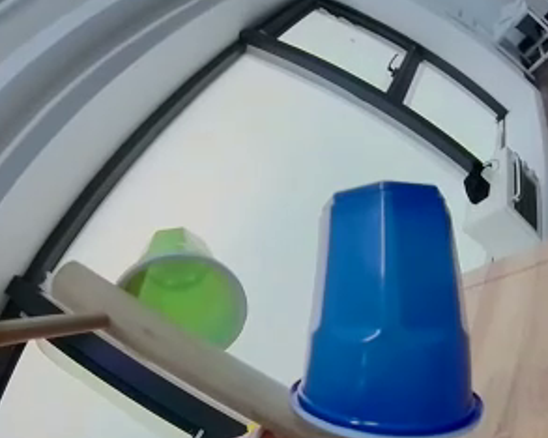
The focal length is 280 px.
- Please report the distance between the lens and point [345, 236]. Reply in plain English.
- From the lens, point [345, 236] is about 9.8 cm away.
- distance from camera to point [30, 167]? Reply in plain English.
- From where the picture was taken, point [30, 167] is about 71.7 cm away.
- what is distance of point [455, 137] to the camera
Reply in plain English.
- Relative to the camera, point [455, 137] sits at a depth of 159.7 cm.
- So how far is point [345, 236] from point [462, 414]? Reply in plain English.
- A string stretched from point [345, 236] to point [462, 414] would measure 7.2 cm.
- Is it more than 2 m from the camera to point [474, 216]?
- no
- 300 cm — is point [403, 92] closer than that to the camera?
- yes
